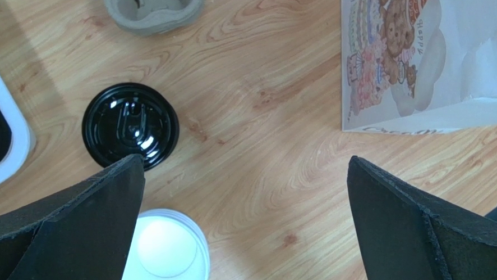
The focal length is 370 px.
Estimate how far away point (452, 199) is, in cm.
45.4
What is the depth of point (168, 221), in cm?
31.2
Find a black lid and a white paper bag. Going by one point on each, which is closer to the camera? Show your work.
Black lid: pixel (130, 124), depth ≈ 35.8 cm
White paper bag: pixel (450, 69), depth ≈ 22.9 cm
Depths: 22.9 < 35.8
Closer: white paper bag
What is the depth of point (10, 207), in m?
0.411
